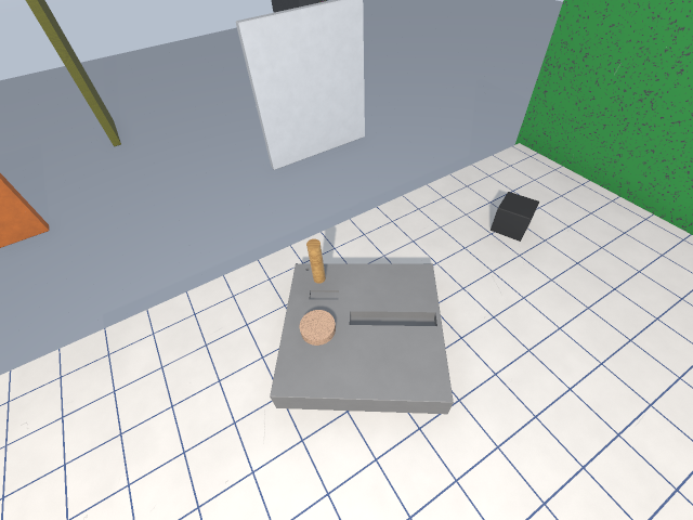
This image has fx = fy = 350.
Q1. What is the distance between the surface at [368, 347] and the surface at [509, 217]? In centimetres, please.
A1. 29.4 cm

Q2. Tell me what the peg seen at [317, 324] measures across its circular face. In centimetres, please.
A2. 4.1 cm

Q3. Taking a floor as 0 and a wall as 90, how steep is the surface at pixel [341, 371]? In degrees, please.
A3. 0°

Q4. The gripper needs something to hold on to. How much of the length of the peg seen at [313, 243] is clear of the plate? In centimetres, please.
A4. 6.5 cm

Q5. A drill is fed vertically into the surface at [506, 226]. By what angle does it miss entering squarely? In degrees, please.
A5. 90°

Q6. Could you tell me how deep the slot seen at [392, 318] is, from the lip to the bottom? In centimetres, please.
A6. 1.3 cm

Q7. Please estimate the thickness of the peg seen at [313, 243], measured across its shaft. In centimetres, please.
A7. 1.6 cm

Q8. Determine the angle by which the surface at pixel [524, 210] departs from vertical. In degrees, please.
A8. 88°

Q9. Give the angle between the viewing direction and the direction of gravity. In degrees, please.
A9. 42°

